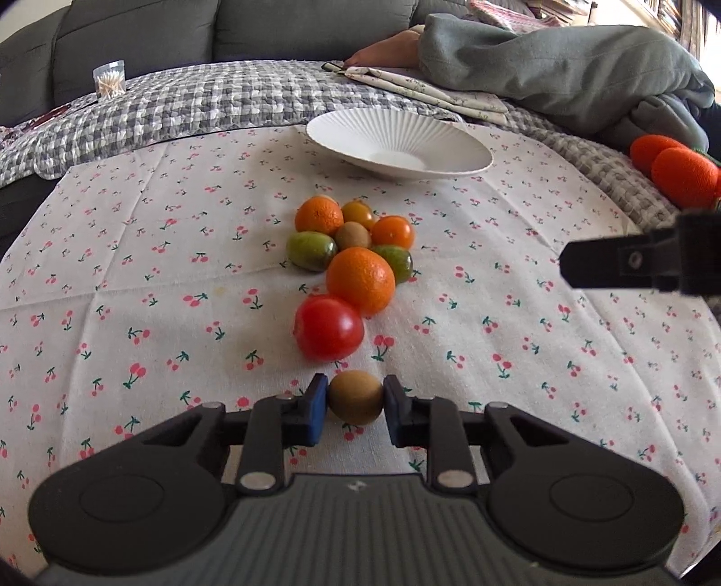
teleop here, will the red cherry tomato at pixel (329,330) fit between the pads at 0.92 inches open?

no

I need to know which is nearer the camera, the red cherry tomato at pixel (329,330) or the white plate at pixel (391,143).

It's the red cherry tomato.

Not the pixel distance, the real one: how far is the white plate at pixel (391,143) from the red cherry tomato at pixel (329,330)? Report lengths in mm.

~323 millimetres

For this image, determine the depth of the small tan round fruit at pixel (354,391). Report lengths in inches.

Depth: 5.2 inches.

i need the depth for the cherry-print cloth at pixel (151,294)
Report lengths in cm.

Maybe 21.2 centimetres.

